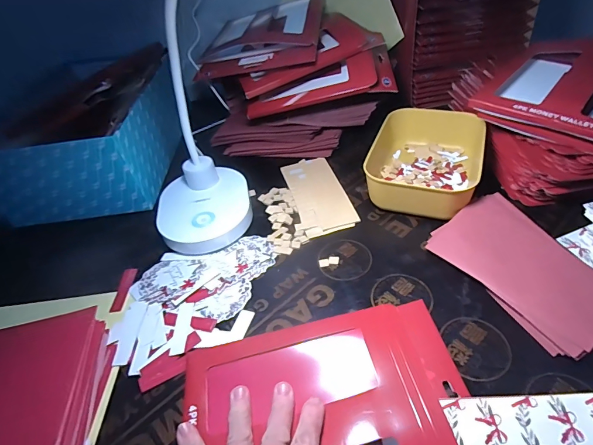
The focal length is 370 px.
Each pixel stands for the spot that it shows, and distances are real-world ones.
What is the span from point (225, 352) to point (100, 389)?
11.6 centimetres

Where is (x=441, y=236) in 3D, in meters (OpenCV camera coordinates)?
(0.169, 0.017, 0.419)

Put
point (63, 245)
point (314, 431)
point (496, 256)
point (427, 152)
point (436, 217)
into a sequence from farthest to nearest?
1. point (63, 245)
2. point (427, 152)
3. point (436, 217)
4. point (496, 256)
5. point (314, 431)

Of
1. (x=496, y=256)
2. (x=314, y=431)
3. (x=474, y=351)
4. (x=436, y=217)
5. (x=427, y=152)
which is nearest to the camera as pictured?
(x=314, y=431)

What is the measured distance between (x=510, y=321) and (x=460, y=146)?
0.304 meters

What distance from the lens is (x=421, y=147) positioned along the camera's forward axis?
0.564 meters

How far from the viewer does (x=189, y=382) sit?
33.9cm

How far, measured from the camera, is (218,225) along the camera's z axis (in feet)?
1.571

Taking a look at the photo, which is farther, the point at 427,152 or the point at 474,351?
the point at 427,152

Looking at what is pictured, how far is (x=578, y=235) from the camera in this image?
1.328 feet

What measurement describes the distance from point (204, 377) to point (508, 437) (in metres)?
0.250

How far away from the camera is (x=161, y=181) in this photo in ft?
1.955

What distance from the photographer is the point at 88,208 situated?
0.550 meters

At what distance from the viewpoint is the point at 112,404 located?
349 millimetres

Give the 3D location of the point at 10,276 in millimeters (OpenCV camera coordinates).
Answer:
(-395, 75, 550)

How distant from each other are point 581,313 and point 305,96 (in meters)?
0.474

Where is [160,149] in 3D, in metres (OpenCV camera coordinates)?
(-0.215, -0.117, 0.609)

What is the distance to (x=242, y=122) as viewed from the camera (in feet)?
2.143

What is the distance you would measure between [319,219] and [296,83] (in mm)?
256

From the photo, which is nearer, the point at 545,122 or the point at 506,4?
the point at 545,122

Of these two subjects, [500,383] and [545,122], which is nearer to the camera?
[500,383]

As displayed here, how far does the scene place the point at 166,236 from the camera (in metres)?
0.474

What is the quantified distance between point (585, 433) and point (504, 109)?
34.6 cm
